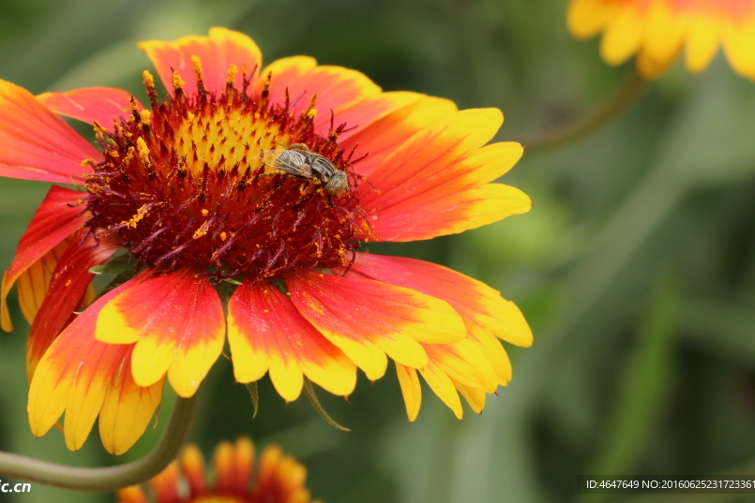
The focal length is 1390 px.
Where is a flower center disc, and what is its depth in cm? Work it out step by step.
Pixel: (221, 188)
Endpoints: (95, 166), (363, 214)
Span in the image = sqrt((363 - 95)^2 + (214 - 166)^2) = 272 px
Actual span ≈ 2.8 cm
Distance from the camera = focal length * actual span / span in the image = 1390 * 2.8 / 272 = 14.3 cm
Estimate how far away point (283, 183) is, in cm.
14.6
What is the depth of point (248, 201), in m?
0.15
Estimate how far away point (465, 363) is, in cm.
13.0
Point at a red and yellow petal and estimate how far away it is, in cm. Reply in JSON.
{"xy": [7, 136], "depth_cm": 14.3}
